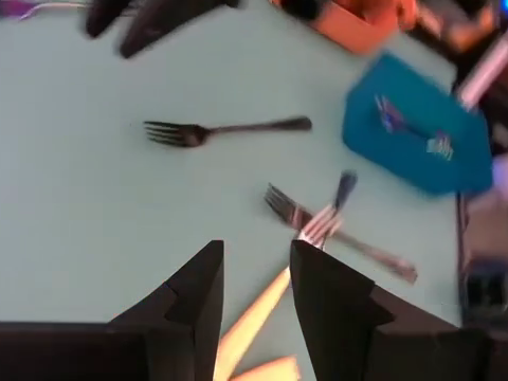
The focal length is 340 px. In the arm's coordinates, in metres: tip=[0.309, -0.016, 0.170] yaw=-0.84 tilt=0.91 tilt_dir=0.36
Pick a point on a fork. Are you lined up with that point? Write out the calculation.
Fork: at (180, 135)
Going straight down, the gripper lands at: (134, 320)
Error right in the picture ≈ 0.021 m
Error up in the picture ≈ 0.167 m
Picture right, in the arm's axes = (cos(yaw), sin(yaw)) = (cos(-0.84), sin(-0.84)) = (0.667, -0.745)
Picture up, in the arm's axes = (-sin(yaw), cos(yaw)) = (0.745, 0.667)
Move = error right × picture right + error up × picture up = 0.021 × (0.667, -0.745) + 0.167 × (0.745, 0.667) = (0.138, 0.096) m
Goal = tip + move = (0.309, -0.016) + (0.138, 0.096) = (0.447, 0.080) m
Distance to move = √(0.138² + 0.096²) = 0.168 m
Lined up (within 0.02 m)? 0.168 ≥ 0.02, so no
